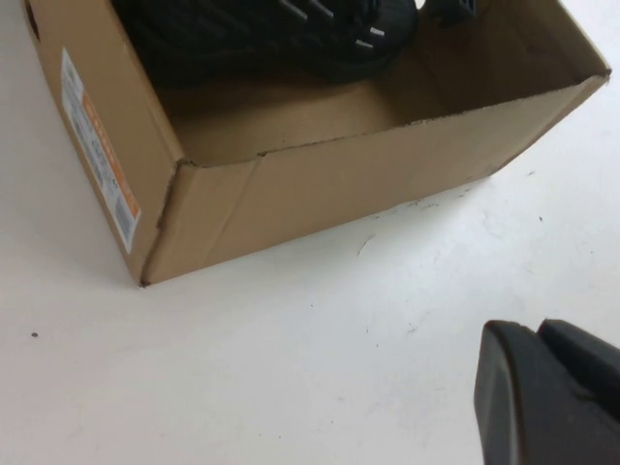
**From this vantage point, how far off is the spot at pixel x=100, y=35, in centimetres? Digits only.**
25.0

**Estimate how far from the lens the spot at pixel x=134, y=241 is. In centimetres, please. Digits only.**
30.4

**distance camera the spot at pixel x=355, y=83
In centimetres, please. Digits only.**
47.3

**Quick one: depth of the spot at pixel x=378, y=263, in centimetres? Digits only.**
40.4

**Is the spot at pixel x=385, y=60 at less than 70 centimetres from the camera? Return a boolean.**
True

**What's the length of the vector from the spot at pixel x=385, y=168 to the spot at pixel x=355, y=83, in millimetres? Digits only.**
171

